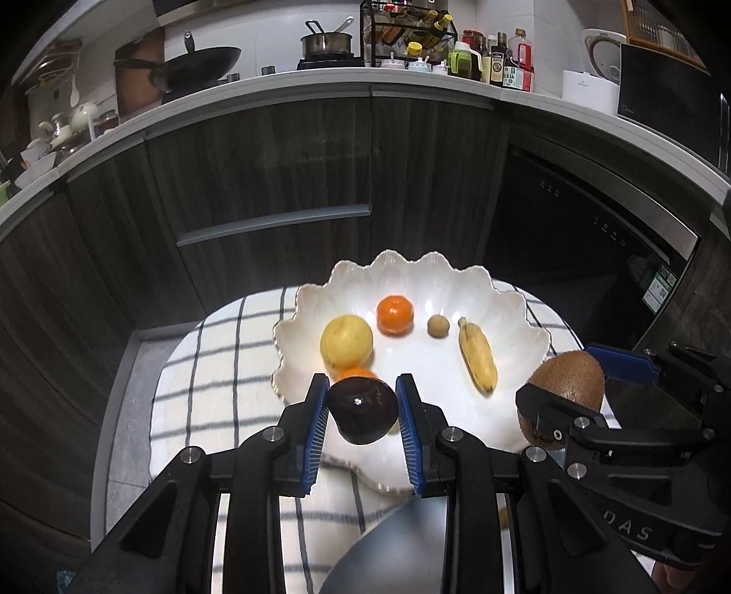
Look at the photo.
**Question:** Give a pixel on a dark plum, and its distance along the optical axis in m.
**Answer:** (x=363, y=411), 0.099 m

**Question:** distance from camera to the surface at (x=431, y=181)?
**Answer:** 0.733 m

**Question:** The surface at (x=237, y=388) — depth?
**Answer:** 0.295 m

